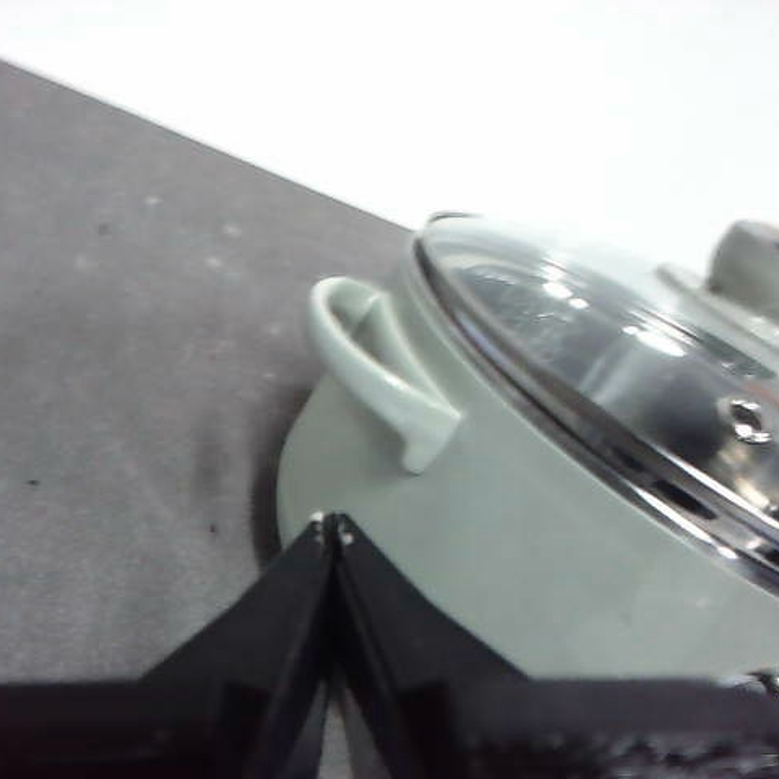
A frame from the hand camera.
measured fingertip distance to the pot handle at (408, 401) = 8 cm
